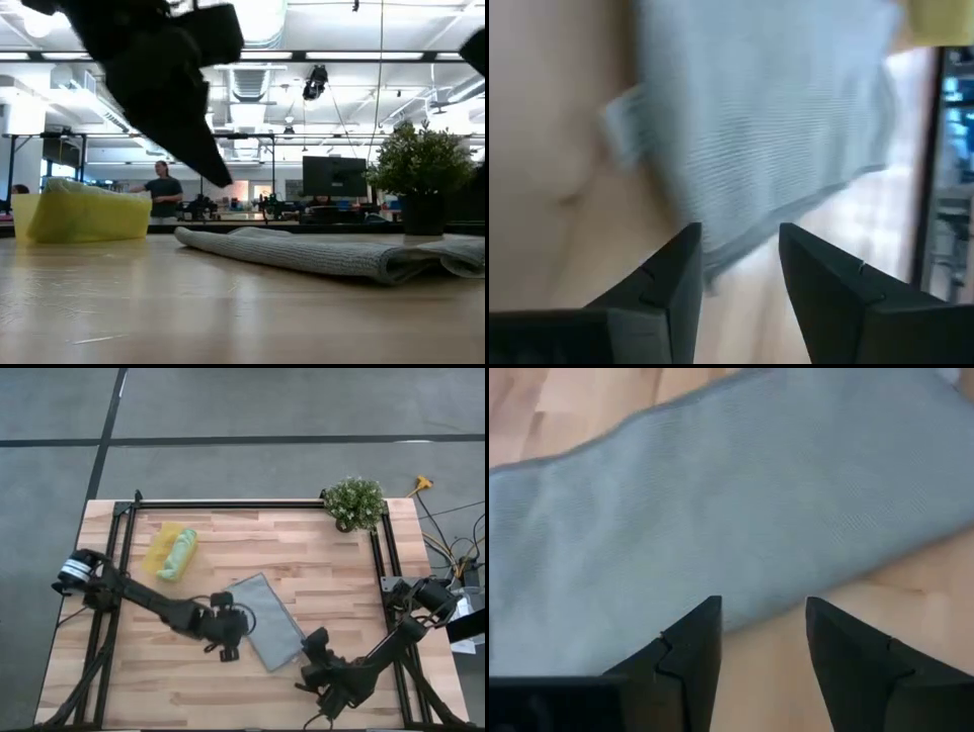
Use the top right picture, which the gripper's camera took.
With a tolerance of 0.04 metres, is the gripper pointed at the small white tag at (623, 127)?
no
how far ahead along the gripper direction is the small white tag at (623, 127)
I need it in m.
0.014
